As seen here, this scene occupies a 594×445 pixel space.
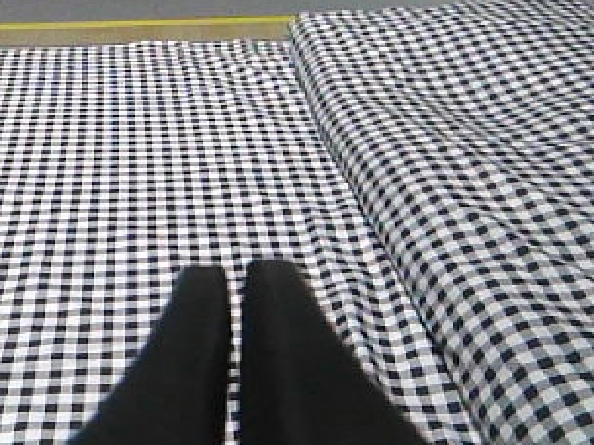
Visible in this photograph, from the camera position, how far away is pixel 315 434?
0.274 ft

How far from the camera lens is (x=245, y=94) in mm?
1289

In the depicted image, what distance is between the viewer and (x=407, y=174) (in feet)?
3.234

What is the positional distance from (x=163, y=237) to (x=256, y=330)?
881mm

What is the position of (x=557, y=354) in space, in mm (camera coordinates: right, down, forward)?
(185, 92, 729)

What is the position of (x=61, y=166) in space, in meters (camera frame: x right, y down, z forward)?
(-0.270, -0.062, 1.098)

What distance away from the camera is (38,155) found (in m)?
1.127

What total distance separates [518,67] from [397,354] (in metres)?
0.511

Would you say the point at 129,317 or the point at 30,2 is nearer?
the point at 129,317

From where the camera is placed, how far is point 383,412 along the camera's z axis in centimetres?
8.9

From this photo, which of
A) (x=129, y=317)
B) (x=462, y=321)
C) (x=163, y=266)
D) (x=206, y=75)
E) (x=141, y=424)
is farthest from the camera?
(x=206, y=75)

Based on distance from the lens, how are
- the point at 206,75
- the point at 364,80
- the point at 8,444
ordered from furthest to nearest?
1. the point at 206,75
2. the point at 364,80
3. the point at 8,444

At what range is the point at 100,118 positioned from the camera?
3.996ft

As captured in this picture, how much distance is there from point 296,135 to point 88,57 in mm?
401

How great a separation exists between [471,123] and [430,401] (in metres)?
0.403

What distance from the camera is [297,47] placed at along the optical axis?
1.359 meters

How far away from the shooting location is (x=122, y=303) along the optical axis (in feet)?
2.893

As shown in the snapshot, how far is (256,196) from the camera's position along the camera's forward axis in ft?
3.466

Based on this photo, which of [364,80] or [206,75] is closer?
[364,80]

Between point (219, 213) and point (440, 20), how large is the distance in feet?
1.679

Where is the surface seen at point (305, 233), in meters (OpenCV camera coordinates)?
(0.009, 0.011, 0.991)

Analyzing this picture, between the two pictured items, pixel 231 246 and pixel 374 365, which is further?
pixel 231 246

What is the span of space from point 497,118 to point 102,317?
514 millimetres
